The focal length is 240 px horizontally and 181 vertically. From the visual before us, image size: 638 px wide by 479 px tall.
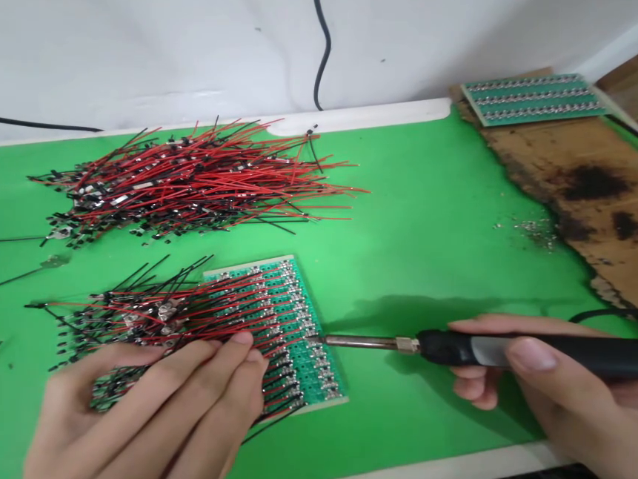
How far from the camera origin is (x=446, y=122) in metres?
0.271

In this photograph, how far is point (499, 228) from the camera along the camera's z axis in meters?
0.233

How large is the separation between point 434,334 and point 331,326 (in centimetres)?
6.4

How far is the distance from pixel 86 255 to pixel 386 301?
23.9 cm

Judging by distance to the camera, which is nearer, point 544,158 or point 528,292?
point 528,292

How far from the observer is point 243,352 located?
132 millimetres

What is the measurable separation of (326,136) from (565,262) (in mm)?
247

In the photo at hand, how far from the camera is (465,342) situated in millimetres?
139

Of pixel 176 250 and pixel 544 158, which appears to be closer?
pixel 176 250

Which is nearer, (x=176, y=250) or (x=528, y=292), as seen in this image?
(x=176, y=250)

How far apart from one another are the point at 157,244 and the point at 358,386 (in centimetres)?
19.7

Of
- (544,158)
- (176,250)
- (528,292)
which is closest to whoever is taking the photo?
(176,250)

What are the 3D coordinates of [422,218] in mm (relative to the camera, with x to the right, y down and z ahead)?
(85, -25, 224)

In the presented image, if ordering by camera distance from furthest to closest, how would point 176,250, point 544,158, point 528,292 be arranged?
point 544,158
point 528,292
point 176,250

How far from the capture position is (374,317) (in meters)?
0.186

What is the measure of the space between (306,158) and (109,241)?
19.7 cm

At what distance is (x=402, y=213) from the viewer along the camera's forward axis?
22.3cm

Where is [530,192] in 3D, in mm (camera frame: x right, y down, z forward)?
(179, -55, 247)

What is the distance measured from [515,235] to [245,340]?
243 millimetres

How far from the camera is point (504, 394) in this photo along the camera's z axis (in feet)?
0.500

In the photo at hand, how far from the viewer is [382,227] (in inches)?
8.41

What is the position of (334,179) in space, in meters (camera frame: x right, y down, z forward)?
(0.012, -0.073, 0.224)

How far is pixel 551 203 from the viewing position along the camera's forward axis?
0.247 m
